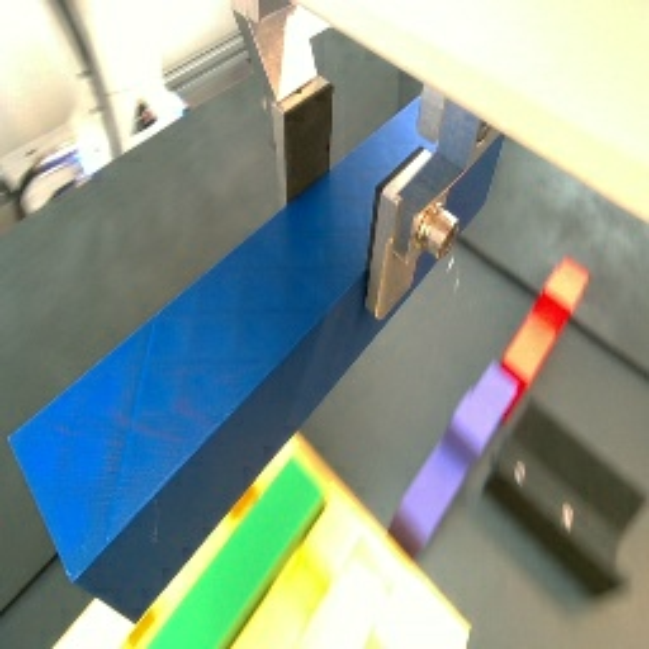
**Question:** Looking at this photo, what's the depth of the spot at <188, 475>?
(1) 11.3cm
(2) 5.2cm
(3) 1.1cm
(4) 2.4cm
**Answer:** 1

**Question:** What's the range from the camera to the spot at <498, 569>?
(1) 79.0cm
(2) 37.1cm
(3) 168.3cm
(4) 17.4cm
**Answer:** 2

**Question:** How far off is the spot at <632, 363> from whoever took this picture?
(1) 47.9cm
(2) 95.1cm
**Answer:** 1

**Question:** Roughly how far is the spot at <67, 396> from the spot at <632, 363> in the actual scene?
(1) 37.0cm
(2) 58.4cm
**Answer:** 2

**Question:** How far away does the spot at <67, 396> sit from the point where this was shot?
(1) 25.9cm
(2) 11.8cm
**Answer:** 2

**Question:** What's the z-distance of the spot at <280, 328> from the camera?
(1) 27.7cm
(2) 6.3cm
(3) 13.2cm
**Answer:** 3

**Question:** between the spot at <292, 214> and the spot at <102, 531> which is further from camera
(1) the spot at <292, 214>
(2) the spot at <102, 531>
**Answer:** 1

